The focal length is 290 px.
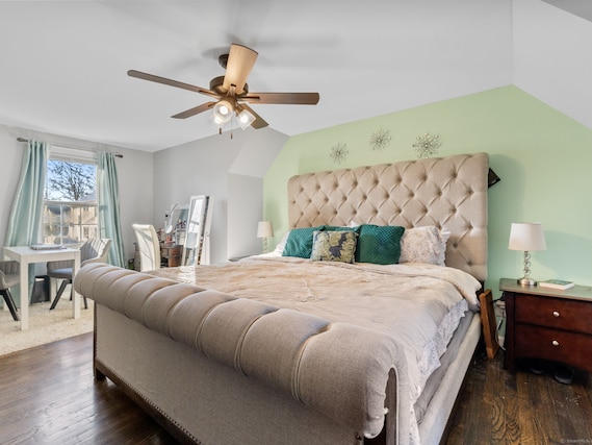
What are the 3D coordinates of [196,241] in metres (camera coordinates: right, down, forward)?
(-1.48, 0.27, 4.23)

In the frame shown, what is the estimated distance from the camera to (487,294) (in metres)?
2.46

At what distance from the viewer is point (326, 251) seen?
8.93 ft

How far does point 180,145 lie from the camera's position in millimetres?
4875

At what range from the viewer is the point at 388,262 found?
255 centimetres

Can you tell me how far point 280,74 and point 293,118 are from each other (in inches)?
42.3

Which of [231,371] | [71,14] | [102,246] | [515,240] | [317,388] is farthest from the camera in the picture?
[102,246]

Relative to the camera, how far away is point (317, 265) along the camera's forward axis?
2552 millimetres

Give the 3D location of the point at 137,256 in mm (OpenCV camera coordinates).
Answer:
(-2706, 585, 4865)

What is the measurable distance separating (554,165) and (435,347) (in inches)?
83.6

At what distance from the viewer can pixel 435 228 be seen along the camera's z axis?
2677mm

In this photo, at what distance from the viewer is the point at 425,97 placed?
2.88 meters

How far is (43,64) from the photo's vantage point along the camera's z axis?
2.22m

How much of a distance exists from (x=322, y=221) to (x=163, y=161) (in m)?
3.34

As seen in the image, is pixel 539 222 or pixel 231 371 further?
pixel 539 222

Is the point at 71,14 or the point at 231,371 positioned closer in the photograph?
the point at 231,371

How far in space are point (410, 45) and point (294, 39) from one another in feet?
2.58

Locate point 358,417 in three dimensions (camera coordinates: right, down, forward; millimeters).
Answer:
(146, 458, 696)

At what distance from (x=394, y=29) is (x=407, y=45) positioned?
22cm

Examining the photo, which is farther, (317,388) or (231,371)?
(231,371)

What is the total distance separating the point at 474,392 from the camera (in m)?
1.97

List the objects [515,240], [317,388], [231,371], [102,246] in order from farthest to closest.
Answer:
1. [102,246]
2. [515,240]
3. [231,371]
4. [317,388]

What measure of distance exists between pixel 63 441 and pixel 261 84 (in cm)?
272
